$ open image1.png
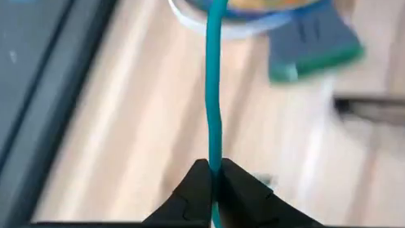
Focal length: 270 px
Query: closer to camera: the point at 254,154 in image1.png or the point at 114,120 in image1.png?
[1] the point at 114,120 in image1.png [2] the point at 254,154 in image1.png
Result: 2
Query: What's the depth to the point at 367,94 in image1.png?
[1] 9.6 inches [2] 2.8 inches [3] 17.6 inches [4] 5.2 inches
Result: 1
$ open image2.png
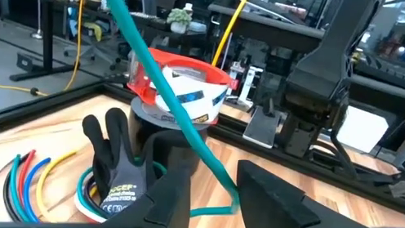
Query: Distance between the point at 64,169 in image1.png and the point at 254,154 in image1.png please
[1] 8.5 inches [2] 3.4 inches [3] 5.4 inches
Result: 1
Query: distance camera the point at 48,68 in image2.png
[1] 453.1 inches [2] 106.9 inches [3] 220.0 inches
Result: 2
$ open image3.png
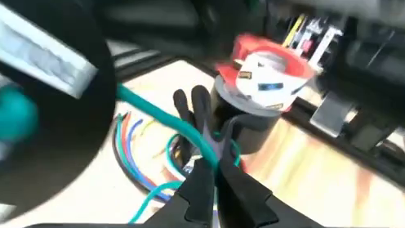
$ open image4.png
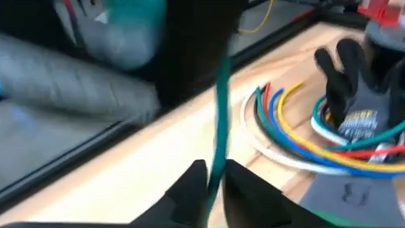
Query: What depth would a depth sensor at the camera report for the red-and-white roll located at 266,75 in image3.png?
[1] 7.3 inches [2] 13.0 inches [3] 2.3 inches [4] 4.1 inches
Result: 2
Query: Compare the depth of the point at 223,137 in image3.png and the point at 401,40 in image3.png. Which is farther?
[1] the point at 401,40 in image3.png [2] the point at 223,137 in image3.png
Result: 2
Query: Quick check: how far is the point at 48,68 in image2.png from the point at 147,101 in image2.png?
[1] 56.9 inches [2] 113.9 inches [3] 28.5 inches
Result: 2
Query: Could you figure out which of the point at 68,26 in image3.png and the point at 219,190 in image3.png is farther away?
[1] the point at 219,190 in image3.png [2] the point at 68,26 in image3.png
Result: 1
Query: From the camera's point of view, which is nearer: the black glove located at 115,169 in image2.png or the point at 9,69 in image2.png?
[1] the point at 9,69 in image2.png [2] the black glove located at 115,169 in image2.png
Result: 2
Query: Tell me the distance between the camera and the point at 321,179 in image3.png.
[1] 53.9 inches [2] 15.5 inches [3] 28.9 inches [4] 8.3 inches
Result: 2
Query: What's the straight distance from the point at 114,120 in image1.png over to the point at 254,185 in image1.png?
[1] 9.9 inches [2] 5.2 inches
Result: 1
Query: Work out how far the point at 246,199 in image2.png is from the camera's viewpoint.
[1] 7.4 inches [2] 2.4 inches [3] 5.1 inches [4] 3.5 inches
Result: 4
